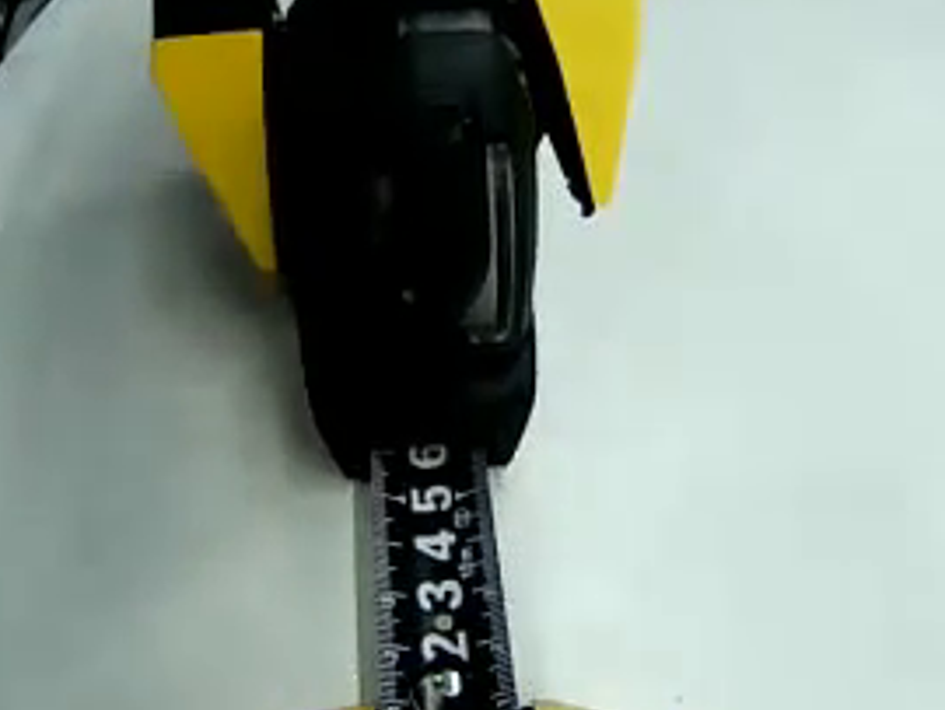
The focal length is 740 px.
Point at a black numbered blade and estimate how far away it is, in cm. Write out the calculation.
Location: (439, 585)
Opposite edges: (377, 612), (503, 605)
Size in the image = √((503 - 377)² + (612 - 605)²) = 126 px
Real size ≈ 2.2 cm
Depth = focal length · real size / size in the image = 740 · 2.2 / 126 = 12.9 cm
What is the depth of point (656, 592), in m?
0.138
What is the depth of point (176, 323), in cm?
18.5
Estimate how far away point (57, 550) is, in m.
0.145
